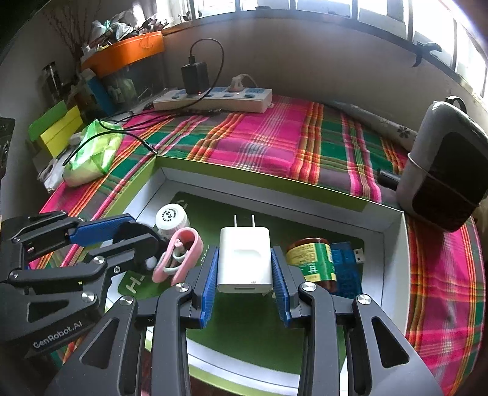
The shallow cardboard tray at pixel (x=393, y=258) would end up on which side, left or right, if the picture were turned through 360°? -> Right.
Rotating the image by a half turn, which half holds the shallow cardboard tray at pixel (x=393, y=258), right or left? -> Left.
